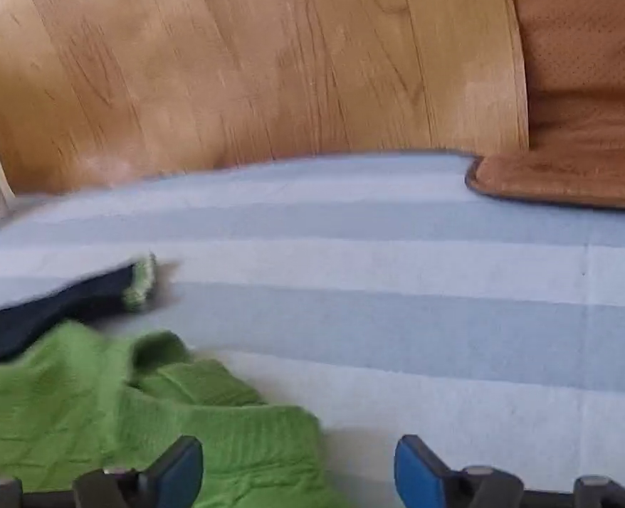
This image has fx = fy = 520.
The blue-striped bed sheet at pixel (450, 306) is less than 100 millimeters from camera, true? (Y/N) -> N.
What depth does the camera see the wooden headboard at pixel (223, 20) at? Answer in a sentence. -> It's 441 millimeters away.
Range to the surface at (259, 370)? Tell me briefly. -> 305 millimeters or so.
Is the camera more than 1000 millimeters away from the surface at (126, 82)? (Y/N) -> N.
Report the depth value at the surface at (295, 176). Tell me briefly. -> 497 millimeters or so.
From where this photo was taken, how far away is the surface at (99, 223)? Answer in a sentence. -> It's 561 millimeters away.
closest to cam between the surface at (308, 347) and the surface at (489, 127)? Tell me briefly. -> The surface at (308, 347), by the look of it.
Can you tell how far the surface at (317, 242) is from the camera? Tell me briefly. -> 405 millimeters.
